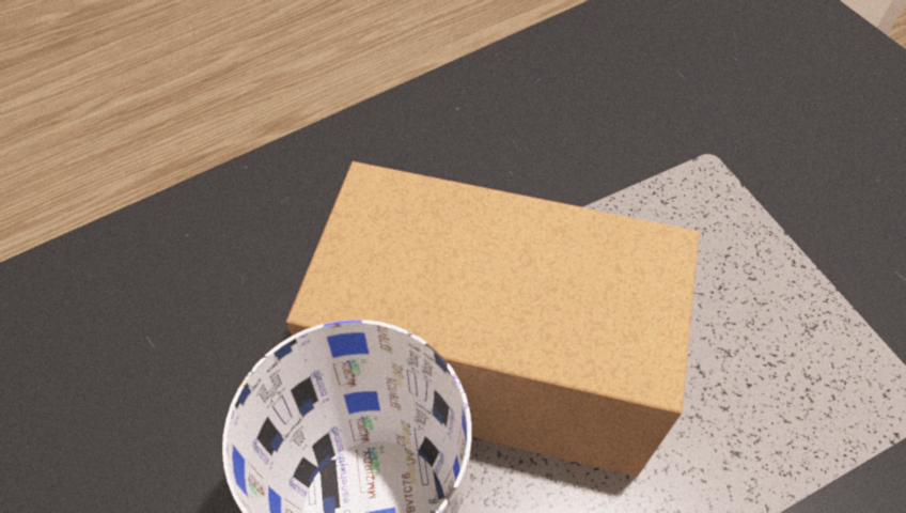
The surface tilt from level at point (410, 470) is 0 degrees.
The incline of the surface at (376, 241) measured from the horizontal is 0 degrees.
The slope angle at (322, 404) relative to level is 86 degrees.
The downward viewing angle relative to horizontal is 58 degrees.
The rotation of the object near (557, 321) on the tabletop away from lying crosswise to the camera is 14 degrees.
